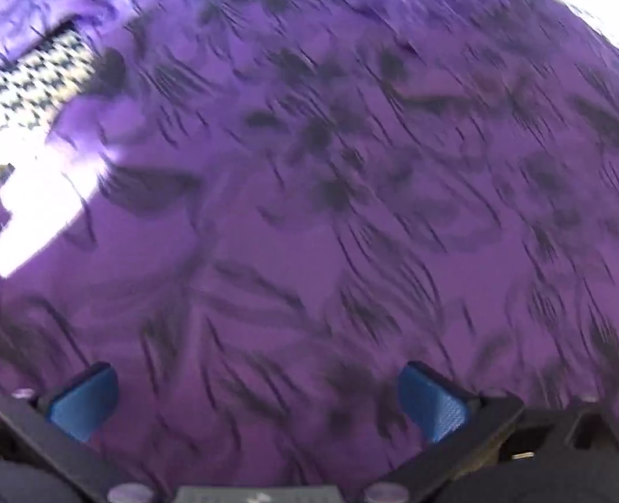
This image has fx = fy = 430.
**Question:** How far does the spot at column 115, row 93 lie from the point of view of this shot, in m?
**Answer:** It's roughly 0.226 meters from the lens.

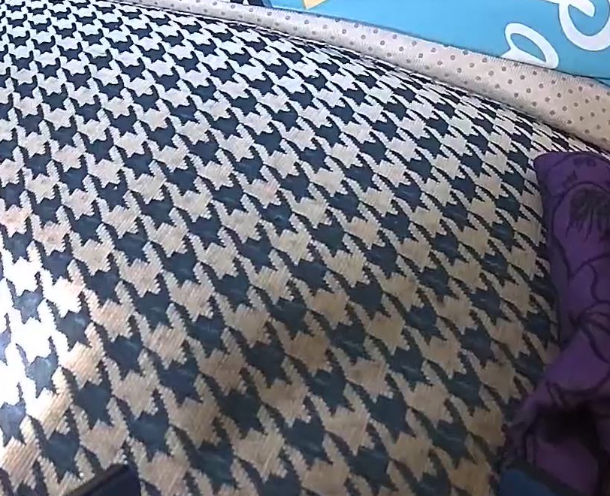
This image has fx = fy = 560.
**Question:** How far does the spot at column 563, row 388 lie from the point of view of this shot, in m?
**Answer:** It's roughly 0.179 meters from the lens.

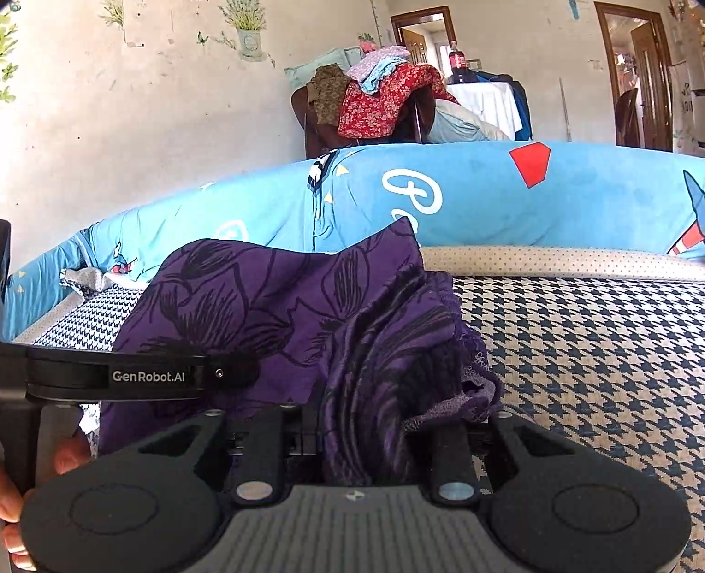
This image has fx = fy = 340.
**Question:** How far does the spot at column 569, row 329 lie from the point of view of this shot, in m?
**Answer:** It's roughly 0.309 meters from the lens.

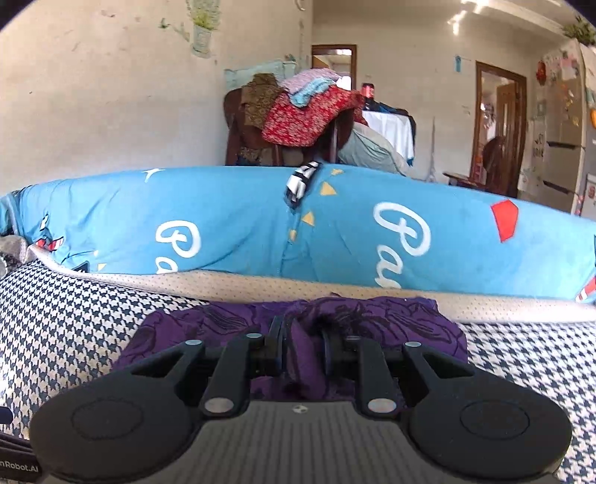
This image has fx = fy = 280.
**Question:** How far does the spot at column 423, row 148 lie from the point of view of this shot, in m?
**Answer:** It's roughly 3.464 meters from the lens.

